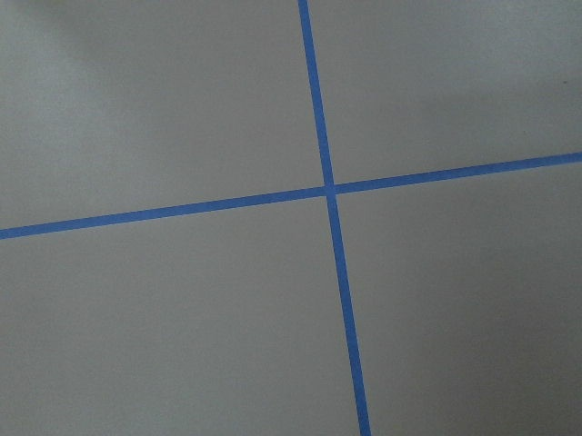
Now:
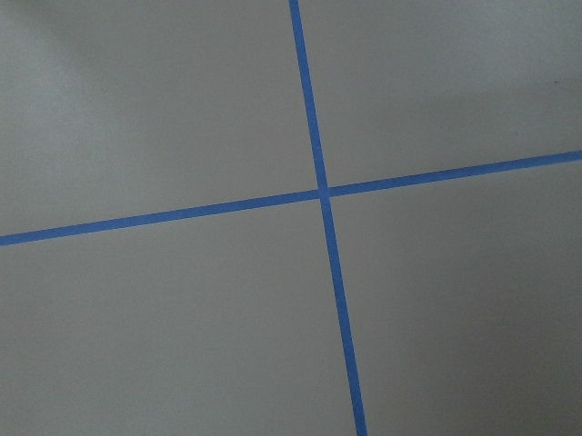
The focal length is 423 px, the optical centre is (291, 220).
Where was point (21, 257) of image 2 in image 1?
[25, 250]
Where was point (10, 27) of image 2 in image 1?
[17, 19]
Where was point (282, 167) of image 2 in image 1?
[288, 164]
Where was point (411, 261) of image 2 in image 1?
[417, 259]
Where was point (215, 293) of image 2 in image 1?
[219, 289]
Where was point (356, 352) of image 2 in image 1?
[360, 350]
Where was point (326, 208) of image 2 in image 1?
[332, 205]
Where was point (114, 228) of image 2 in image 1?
[119, 222]
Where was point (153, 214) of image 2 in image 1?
[158, 209]
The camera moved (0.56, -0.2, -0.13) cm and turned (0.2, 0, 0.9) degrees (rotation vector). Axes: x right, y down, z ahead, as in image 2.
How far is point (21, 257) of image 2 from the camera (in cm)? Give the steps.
Same point in image 1: (25, 250)
Lens distortion: small
With the camera's turn undone = (25, 250) rotated by (-0.2, 0, -0.9) degrees = (25, 256)
Disparity in x = 25 - 21 = 4 px, too small to triangulate
Depth by eye ≈ 42.7 cm
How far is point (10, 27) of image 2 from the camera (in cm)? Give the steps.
Same point in image 1: (17, 19)
Lens distortion: small
With the camera's turn undone = (17, 19) rotated by (-0.2, 0, -0.9) degrees = (14, 25)
Disparity in x = 14 - 10 = 4 px, too small to triangulate
Depth by eye ≈ 45.7 cm
